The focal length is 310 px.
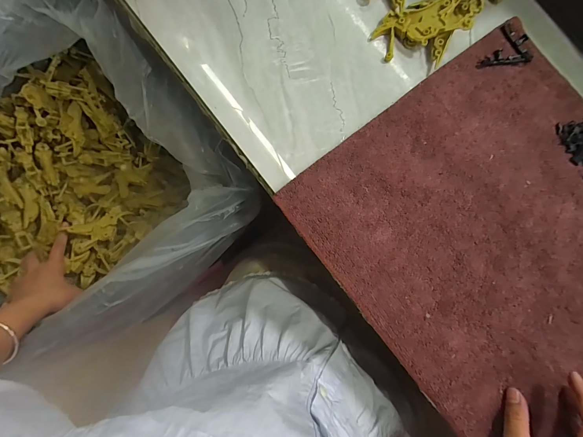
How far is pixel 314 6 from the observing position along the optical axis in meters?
0.34

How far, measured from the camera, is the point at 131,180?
533 mm

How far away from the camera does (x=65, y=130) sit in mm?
518

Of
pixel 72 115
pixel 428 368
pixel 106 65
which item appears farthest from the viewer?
pixel 72 115

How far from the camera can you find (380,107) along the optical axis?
327 millimetres

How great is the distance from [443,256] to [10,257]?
2.137 ft

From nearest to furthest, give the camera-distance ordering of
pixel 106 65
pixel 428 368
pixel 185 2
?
pixel 428 368, pixel 185 2, pixel 106 65

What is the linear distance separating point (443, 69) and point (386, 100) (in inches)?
2.81

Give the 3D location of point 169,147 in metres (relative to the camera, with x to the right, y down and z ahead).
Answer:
(-0.166, -0.097, 0.419)

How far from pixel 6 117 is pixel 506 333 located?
77.7 cm

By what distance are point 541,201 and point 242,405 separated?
13.67 inches

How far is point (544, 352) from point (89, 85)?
27.99 inches

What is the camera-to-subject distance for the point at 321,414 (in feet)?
0.97

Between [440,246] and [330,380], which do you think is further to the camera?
[330,380]

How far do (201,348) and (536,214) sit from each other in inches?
15.80

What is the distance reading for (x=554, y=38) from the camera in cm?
34.7

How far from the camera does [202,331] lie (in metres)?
0.40

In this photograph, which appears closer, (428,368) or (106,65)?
(428,368)

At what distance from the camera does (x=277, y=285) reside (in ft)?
1.46

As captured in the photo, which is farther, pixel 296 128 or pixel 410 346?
pixel 296 128

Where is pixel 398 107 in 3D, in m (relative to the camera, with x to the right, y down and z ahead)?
(0.112, -0.116, 0.321)

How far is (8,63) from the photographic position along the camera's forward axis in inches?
17.96

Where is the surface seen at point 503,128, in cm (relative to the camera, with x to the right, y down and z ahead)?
(22.5, -9.5, 32.7)
